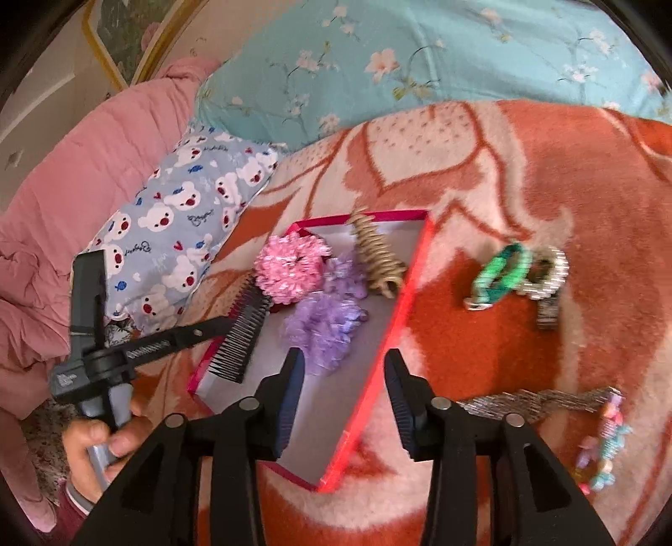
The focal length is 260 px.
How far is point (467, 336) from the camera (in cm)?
19.8
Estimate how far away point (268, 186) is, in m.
0.562
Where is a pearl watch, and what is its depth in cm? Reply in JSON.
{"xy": [546, 282], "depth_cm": 17.8}
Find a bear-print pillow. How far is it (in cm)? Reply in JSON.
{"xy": [177, 227], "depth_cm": 41.2}
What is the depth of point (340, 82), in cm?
37.7
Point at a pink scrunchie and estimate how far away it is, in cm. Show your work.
Pixel: (290, 269)
Edge pixels: (270, 298), (312, 234)
Size in the image = √((312 − 270)² + (298 − 234)²) = 77 px
Physical size ≈ 9.1 cm
Distance from the camera = focal length × physical size / size in the image = 260 × 9.1 / 77 = 30.7 cm
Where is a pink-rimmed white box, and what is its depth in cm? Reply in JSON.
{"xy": [412, 290], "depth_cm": 23.1}
